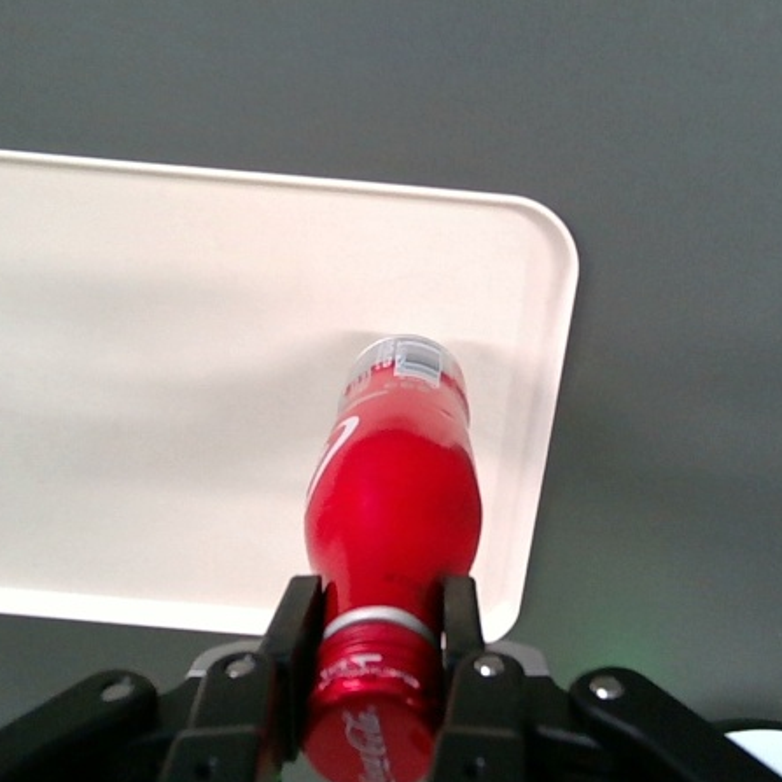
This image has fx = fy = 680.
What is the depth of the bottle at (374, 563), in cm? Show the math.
Actual size ~ 3.9 cm
Edges: (311, 563), (468, 565)
Size in pixels = sqrt((468 - 311)**2 + (565 - 563)**2) = 157 px
Distance from the camera = focal length * actual size / size in pixels = 680 * 3.9 / 157 = 16.9 cm
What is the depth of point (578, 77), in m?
0.29
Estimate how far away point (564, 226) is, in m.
0.31
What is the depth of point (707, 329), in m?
0.33
